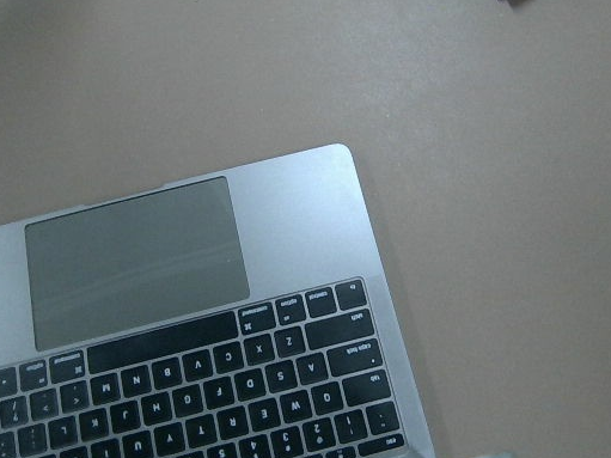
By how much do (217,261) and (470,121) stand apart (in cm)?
19.5

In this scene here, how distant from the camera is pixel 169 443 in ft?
1.064

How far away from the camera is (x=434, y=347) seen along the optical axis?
13.16 inches

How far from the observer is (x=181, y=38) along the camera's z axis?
16.37 inches

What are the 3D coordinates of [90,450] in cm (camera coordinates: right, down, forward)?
(-12.6, 13.0, 32.8)

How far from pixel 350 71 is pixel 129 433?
0.912ft

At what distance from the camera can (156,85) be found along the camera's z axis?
0.406 m

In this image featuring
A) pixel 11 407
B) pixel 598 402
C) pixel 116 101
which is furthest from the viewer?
pixel 116 101

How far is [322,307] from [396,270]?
2.11 inches

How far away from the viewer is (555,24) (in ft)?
1.284

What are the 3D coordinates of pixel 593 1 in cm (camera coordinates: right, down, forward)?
(20.9, -16.5, 39.4)

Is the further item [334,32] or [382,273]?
[334,32]

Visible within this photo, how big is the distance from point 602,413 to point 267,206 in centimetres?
23.9

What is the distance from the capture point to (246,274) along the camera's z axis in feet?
1.148

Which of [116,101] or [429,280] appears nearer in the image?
[429,280]

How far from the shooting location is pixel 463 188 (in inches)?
14.27

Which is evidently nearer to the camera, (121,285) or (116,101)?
(121,285)

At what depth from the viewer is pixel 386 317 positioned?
1.096 feet

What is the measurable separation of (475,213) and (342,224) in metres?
0.087

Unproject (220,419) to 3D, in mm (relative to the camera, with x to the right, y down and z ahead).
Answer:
(-50, 112, 325)

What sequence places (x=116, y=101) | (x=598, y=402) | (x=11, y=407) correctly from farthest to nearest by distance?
(x=116, y=101)
(x=11, y=407)
(x=598, y=402)

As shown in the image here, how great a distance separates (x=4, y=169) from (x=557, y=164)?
379mm

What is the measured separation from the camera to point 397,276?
1.145 feet
